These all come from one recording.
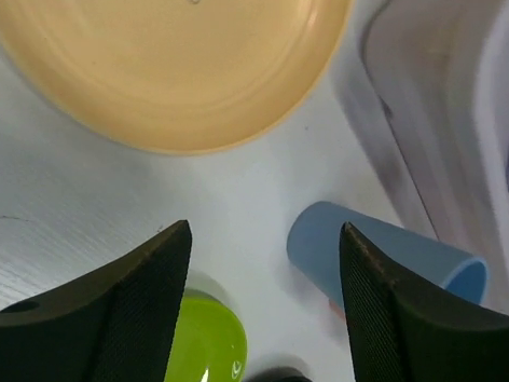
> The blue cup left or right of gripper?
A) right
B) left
A) right
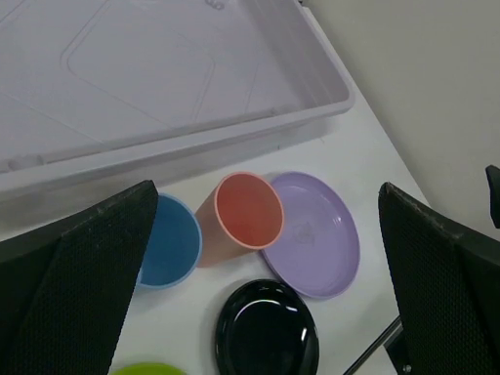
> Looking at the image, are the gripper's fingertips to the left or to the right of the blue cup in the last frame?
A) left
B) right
B) right
